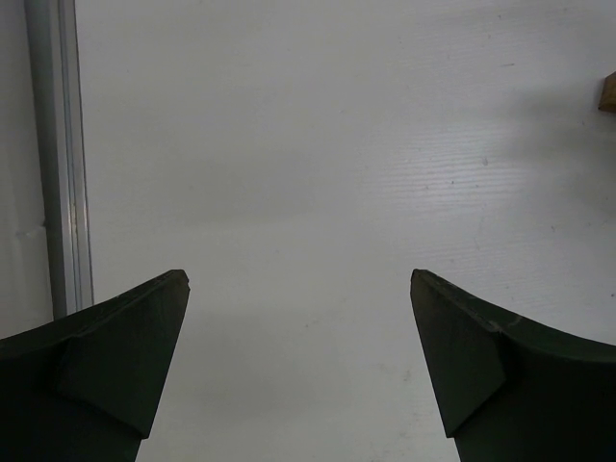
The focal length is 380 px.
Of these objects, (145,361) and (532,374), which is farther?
(145,361)

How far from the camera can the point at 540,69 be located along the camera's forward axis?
32.6 centimetres

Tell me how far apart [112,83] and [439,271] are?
350 millimetres

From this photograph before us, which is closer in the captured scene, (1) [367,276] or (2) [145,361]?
(2) [145,361]

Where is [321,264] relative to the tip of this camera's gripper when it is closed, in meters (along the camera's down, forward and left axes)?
(0.008, 0.185, -0.016)

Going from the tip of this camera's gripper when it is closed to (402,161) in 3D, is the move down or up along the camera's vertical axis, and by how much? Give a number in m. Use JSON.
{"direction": "up", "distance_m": 0.083}

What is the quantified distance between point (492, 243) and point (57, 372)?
32.5 centimetres

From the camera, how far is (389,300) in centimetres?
32.9

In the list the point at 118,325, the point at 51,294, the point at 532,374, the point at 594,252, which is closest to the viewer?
the point at 532,374

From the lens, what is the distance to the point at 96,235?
0.35 meters

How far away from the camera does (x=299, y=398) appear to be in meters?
0.33

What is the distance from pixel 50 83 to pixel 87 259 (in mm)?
215

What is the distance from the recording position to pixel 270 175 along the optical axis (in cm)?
34.1

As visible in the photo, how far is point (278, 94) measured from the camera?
0.34 m

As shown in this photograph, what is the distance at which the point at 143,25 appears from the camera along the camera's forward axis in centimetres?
35.5

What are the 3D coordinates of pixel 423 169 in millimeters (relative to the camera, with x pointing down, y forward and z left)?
(-59, 331, -100)

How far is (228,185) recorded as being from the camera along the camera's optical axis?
34.4 centimetres

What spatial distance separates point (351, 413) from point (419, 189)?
0.20 metres

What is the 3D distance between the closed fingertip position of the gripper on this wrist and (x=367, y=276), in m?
0.19

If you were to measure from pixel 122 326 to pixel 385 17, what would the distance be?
0.35 metres

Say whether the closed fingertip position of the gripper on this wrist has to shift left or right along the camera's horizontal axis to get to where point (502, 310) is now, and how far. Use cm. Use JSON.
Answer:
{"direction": "right", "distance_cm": 5.7}

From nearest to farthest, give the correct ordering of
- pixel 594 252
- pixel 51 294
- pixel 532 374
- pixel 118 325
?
pixel 532 374 → pixel 118 325 → pixel 594 252 → pixel 51 294

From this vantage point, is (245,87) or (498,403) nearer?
(498,403)

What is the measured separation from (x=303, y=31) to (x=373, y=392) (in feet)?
1.08

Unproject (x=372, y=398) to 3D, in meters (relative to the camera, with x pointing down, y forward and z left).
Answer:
(0.142, 0.327, -0.053)

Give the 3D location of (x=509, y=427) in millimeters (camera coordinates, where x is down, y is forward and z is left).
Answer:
(39, 77, -41)

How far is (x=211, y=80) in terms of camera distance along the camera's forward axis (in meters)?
0.35
